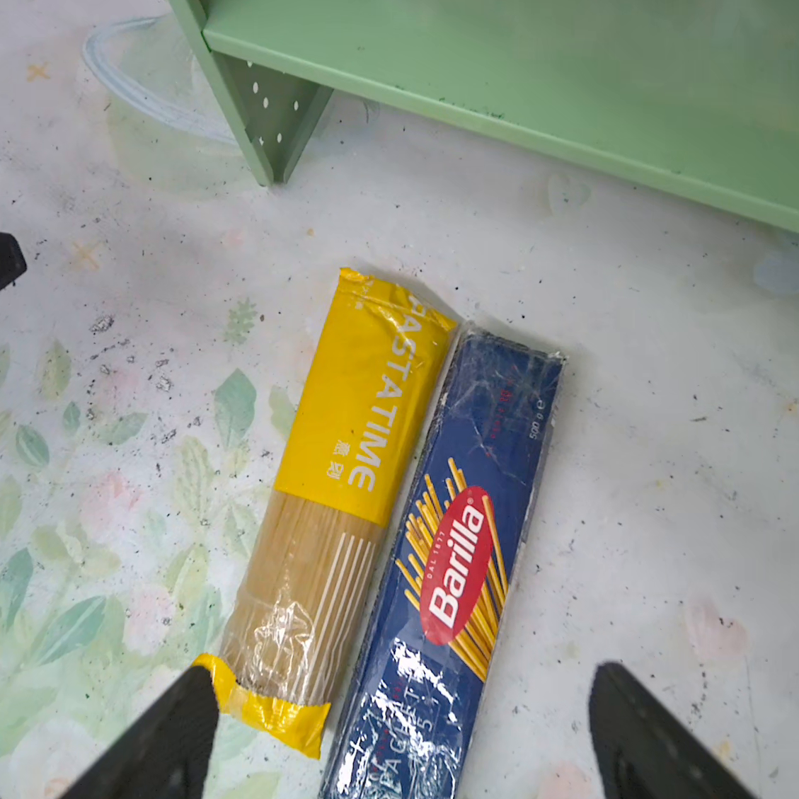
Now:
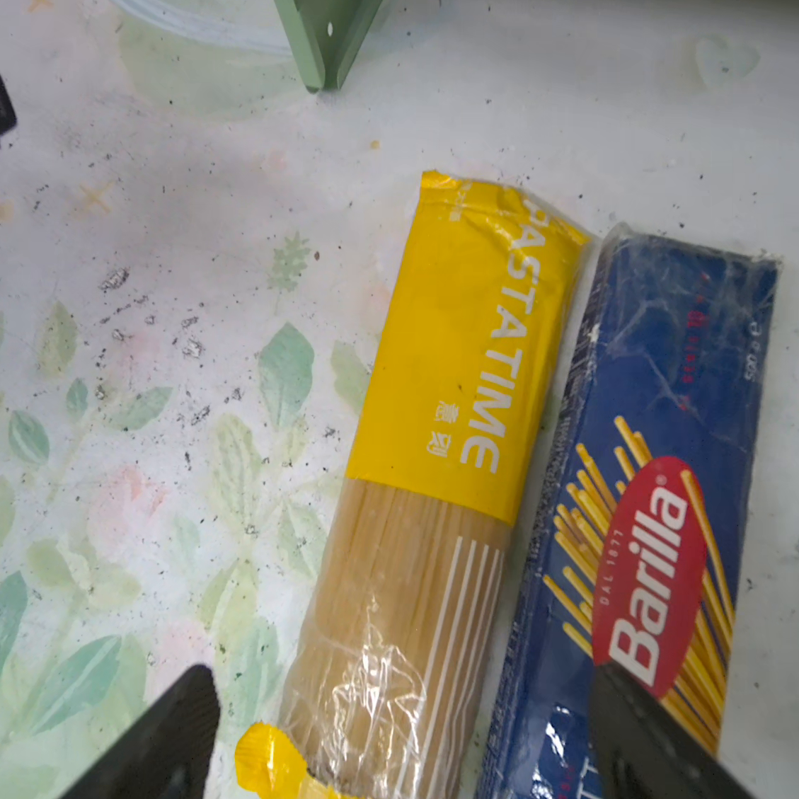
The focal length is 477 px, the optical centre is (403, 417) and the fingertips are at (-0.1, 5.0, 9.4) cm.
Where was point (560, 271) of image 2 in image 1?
[430, 350]
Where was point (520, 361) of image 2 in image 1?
[395, 415]
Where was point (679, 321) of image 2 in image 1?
[494, 396]
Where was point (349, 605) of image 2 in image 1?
[269, 576]
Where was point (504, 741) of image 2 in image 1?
[363, 662]
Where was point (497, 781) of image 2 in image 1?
[357, 687]
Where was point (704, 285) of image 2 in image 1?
[513, 373]
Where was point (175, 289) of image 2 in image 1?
[151, 335]
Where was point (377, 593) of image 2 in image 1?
[288, 568]
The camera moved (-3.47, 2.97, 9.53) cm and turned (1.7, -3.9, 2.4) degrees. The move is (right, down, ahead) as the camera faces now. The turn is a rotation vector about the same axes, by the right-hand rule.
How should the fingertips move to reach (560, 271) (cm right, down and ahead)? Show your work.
Same point in image 1: (430, 350)
Lens distortion: small
Corrected for the turn = (430, 350) rotated by (-1.7, 3.9, -2.4) degrees = (460, 362)
Shift in x = 460 − 560 = -100 px
Pixels from centre = 460 − 403 = 57 px
Depth = (focal length × move right − pixels from centre × move ahead) ÷ shift = (477 × (-3.47) − 57 × 9.53) ÷ (-100) = (-1655.19 − 543.21) ÷ (-100) = -2198.4 ÷ (-100) = 22.0 cm
Right of the camera ≈ 7.3 cm
Down from the camera ≈ -6.3 cm
Offset = (right, down, depth) − fingertips = (7.3, -6.3, 22.0) − (-0.1, 5.0, 9.4) = (7.4, -11.3, 12.6) cm
Between the fingers? no
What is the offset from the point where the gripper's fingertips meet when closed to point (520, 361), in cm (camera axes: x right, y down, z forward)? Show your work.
Same point in image 1: (395, 415)
Lens distortion: small
Corrected for the turn = (395, 415) rotated by (-1.7, 3.9, -2.4) degrees = (428, 429)
Shift in x = 428 − 520 = -92 px
Pixels from centre = 428 − 403 = 25 px
Depth = (focal length × move right − pixels from centre × move ahead) ÷ shift = (477 × (-3.47) − 25 × 9.53) ÷ (-92) = (-1655.19 − 238.25) ÷ (-92) = -1893.44 ÷ (-92) = 20.6 cm
Right of the camera = (x − centre x) × depth ÷ focal length = (520 − 403) × 20.6 ÷ 477 = 5.1 cm
Down from the camera = (y − centre y) × depth ÷ focal length = (361 − 417) × 20.6 ÷ 477 = -2.4 cm
Offset = (right, down, depth) − fingertips = (5.1, -2.4, 20.6) − (-0.1, 5.0, 9.4) = (5.2, -7.4, 11.2) cm
Between the fingers? no
